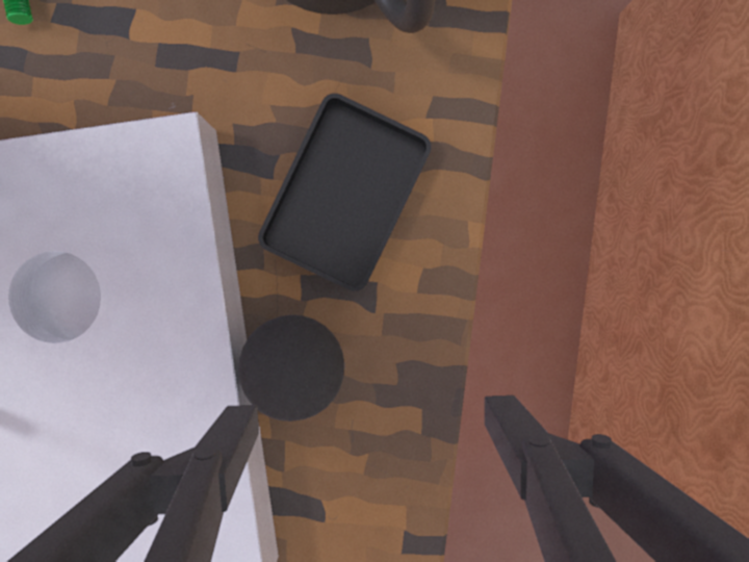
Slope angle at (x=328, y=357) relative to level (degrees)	53
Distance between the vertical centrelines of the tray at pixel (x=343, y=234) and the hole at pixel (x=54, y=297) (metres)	0.122
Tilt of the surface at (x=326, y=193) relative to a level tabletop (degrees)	0
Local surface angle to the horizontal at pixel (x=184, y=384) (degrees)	0
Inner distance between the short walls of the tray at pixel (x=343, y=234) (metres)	0.070
